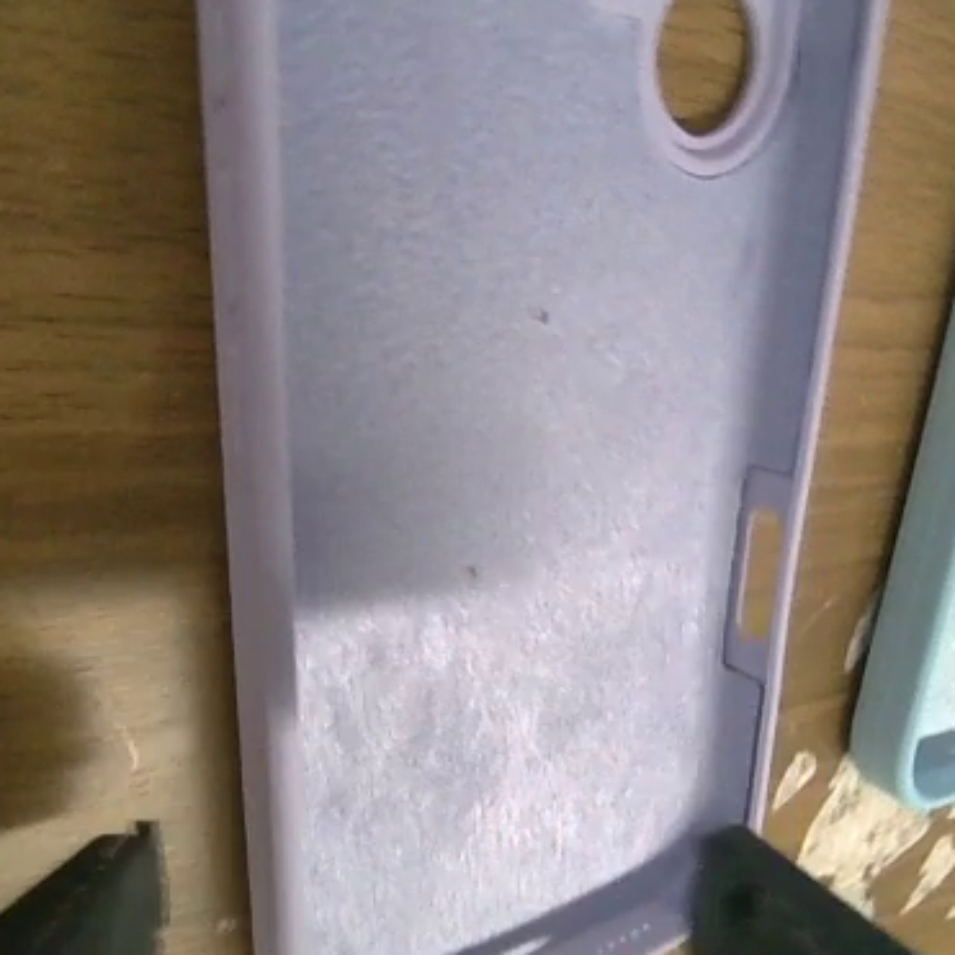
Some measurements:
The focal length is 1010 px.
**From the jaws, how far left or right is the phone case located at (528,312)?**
I'd say 0.5 inches to the right.

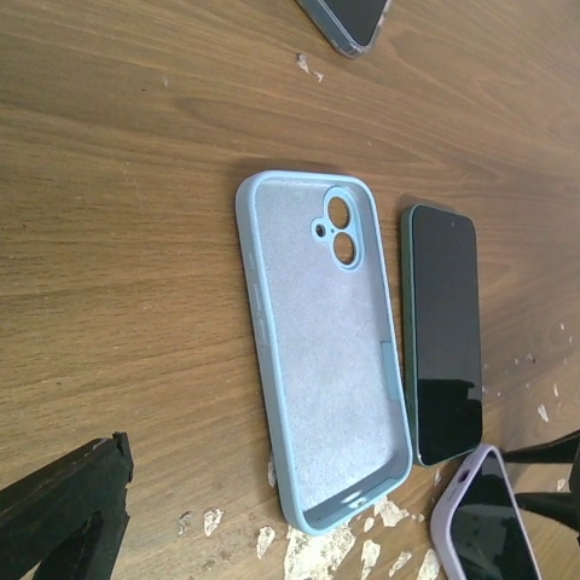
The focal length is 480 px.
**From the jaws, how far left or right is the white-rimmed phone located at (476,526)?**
I'd say 3.0 inches to the right.

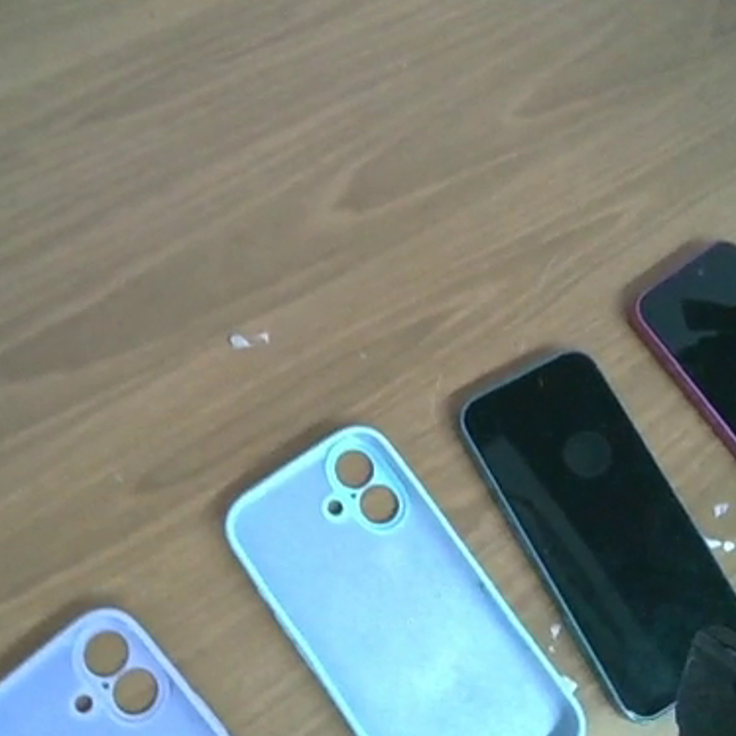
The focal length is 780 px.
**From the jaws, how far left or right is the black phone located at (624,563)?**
I'd say 5.1 inches to the right.

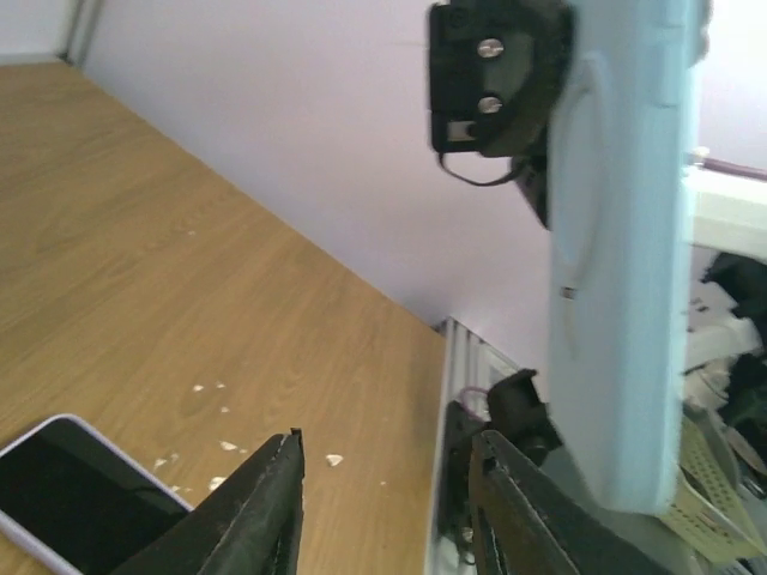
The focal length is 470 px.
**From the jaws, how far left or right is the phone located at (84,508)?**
I'd say 7.7 inches to the left.

